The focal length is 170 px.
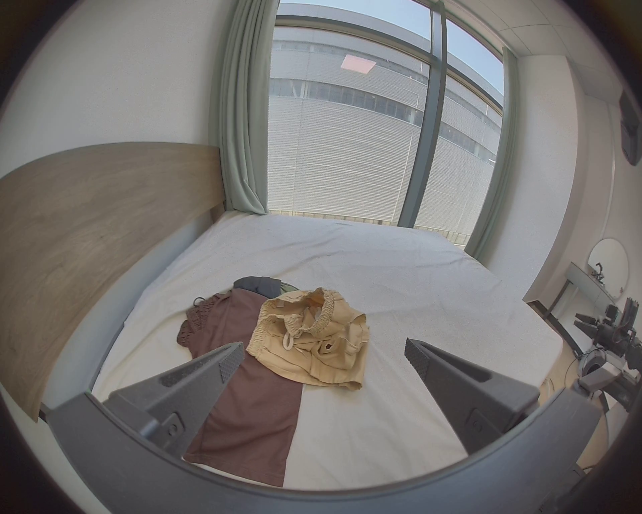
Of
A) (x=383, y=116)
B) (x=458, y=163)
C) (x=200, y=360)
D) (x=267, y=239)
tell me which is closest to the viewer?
(x=200, y=360)

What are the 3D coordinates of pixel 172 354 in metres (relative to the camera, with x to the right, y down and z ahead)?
(-0.349, 0.228, 0.294)

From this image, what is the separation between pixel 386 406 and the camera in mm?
289

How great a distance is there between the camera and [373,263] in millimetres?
815

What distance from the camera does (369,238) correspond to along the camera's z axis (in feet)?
3.647

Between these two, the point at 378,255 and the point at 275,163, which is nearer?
the point at 378,255

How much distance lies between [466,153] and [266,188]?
191.5cm

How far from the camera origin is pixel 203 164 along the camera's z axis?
0.803 m

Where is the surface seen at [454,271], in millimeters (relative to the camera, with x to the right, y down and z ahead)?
(793, 85, 863)

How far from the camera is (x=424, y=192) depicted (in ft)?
4.528

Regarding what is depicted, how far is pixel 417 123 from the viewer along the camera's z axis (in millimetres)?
1171

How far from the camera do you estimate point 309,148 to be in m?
1.182

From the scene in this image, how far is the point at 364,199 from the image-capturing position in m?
1.471

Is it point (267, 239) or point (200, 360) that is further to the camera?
point (267, 239)

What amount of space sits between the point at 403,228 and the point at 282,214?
107.3cm

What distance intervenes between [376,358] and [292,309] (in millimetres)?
253

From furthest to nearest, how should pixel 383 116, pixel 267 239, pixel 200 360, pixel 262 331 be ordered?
pixel 383 116 → pixel 267 239 → pixel 262 331 → pixel 200 360

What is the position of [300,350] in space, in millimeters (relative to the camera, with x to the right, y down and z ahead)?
(-46, 214, 366)

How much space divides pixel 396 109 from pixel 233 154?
1330 millimetres

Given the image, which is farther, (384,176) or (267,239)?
(384,176)

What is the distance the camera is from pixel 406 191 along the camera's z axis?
1489 millimetres

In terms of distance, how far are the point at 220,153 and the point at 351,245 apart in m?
1.068

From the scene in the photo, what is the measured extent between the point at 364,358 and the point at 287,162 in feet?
4.339
